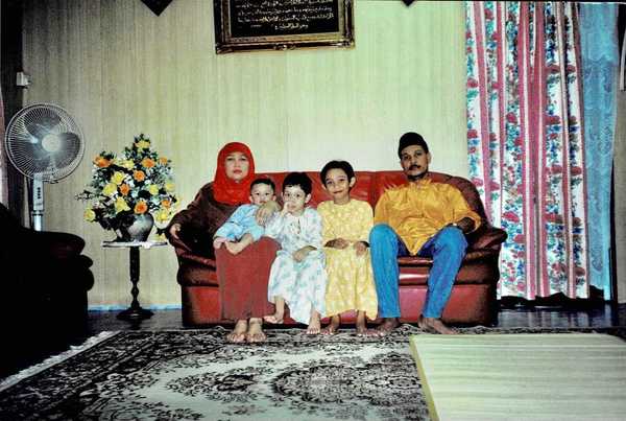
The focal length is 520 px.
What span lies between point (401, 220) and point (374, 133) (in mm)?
1059

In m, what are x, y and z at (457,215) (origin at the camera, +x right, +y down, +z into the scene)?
(0.87, 0.03, 3.12)

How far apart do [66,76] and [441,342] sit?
3673 mm

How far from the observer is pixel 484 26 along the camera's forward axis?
3.89 metres

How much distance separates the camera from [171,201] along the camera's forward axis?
3557 millimetres

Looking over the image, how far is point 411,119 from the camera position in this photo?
13.1 ft

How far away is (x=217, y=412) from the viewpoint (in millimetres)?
1669

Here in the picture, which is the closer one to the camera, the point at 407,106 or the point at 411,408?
the point at 411,408

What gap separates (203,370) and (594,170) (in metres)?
3.22

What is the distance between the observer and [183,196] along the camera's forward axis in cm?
412

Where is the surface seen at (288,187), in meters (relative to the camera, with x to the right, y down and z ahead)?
(-0.15, -0.14, 3.08)

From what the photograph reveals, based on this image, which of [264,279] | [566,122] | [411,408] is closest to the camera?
[411,408]

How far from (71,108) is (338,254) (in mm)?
2652

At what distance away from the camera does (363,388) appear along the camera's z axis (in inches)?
73.8

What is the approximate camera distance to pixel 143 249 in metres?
4.12

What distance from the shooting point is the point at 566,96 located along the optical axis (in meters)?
3.79

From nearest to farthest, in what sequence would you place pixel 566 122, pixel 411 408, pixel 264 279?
pixel 411 408
pixel 264 279
pixel 566 122

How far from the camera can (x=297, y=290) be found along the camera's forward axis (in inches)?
112

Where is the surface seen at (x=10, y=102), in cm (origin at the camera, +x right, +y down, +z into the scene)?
(-235, -83, 403)

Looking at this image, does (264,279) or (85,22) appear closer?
(264,279)

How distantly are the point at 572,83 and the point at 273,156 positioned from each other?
2278 mm

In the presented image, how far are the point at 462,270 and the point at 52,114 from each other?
2630 millimetres

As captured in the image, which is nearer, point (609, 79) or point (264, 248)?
point (264, 248)
